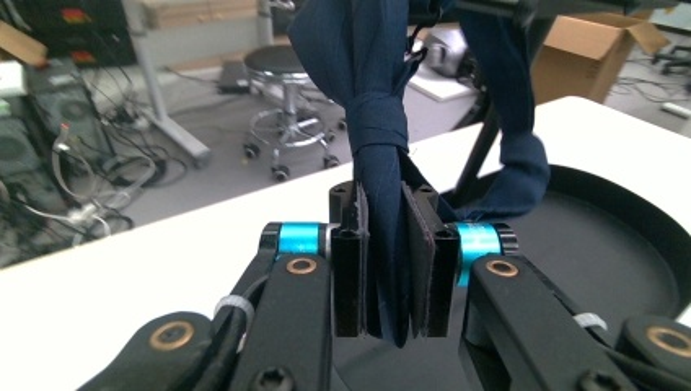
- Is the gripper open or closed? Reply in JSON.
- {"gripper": "closed"}
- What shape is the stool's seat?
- The stool's seat is round.
- the depth at pixel (x=458, y=95) (mm)?
- Roughly 2133 mm.
- Range to pixel (x=66, y=219) (mm)?
- Roughly 1107 mm.
- What's the range from the camera to pixel (x=439, y=237) (mm)?
- Roughly 77 mm.
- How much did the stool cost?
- The photo can't show what the stool cost, so I can't tell.
- Which is further into the scene, pixel (x=592, y=189) or the dark blue cloth strip located at (x=378, y=123)?
- Pixel (x=592, y=189).
